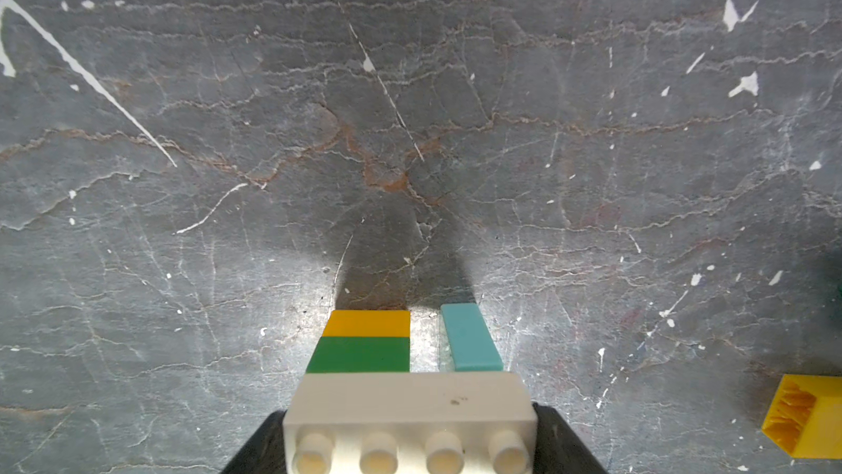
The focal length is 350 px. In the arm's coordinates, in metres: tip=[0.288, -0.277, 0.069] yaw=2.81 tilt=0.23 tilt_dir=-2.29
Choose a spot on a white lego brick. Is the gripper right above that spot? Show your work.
White lego brick: pixel (389, 420)
Where the gripper would land: (412, 434)
Gap right in the picture ≈ -0.006 m
Gap up in the picture ≈ 0.011 m
Picture right, in the arm's axes = (cos(yaw), sin(yaw)) = (cos(2.81), sin(2.81)) = (-0.946, 0.326)
Picture up, in the arm's axes = (-sin(yaw), cos(yaw)) = (-0.326, -0.946)
Move = gap right × picture right + gap up × picture up = -0.006 × (-0.946, 0.326) + 0.011 × (-0.326, -0.946) = (0.002, -0.012) m
Goal = tip + move = (0.288, -0.277) + (0.002, -0.012) = (0.290, -0.289) m
Distance to move = √(0.002² + (-0.012)²) = 0.012 m
Lined up (within 0.02 m)? 0.012 < 0.02, so yes
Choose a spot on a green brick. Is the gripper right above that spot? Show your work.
Green brick: pixel (344, 354)
Where the gripper would land: (412, 434)
Gap right in the picture ≈ -0.020 m
Gap up in the picture ≈ 0.008 m
Picture right, in the arm's axes = (cos(yaw), sin(yaw)) = (cos(2.81), sin(2.81)) = (-0.946, 0.326)
Picture up, in the arm's axes = (-sin(yaw), cos(yaw)) = (-0.326, -0.946)
Move = gap right × picture right + gap up × picture up = -0.020 × (-0.946, 0.326) + 0.008 × (-0.326, -0.946) = (0.016, -0.014) m
Goal = tip + move = (0.288, -0.277) + (0.016, -0.014) = (0.304, -0.291) m
Distance to move = √(0.016² + (-0.014)²) = 0.021 m
Lined up (within 0.02 m)? 0.021 ≥ 0.02, so no
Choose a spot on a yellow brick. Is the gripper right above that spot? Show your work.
Yellow brick: pixel (386, 323)
Where the gripper would land: (412, 434)
Gap right in the picture ≈ -0.006 m
Gap up in the picture ≈ 0.008 m
Picture right, in the arm's axes = (cos(yaw), sin(yaw)) = (cos(2.81), sin(2.81)) = (-0.946, 0.326)
Picture up, in the arm's axes = (-sin(yaw), cos(yaw)) = (-0.326, -0.946)
Move = gap right × picture right + gap up × picture up = -0.006 × (-0.946, 0.326) + 0.008 × (-0.326, -0.946) = (0.003, -0.010) m
Goal = tip + move = (0.288, -0.277) + (0.003, -0.010) = (0.291, -0.287) m
Distance to move = √(0.003² + (-0.010)²) = 0.010 m
Lined up (within 0.02 m)? 0.010 < 0.02, so yes
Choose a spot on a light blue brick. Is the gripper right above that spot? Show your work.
Light blue brick: pixel (473, 352)
Where the gripper would land: (412, 434)
Gap right in the picture ≈ 0.023 m
Gap up in the picture ≈ 0.008 m
Picture right, in the arm's axes = (cos(yaw), sin(yaw)) = (cos(2.81), sin(2.81)) = (-0.946, 0.326)
Picture up, in the arm's axes = (-sin(yaw), cos(yaw)) = (-0.326, -0.946)
Move = gap right × picture right + gap up × picture up = 0.023 × (-0.946, 0.326) + 0.008 × (-0.326, -0.946) = (-0.024, 0.000) m
Goal = tip + move = (0.288, -0.277) + (-0.024, 0.000) = (0.264, -0.277) m
Distance to move = √((-0.024)² + 0.000²) = 0.024 m
Lined up (within 0.02 m)? 0.024 ≥ 0.02, so no
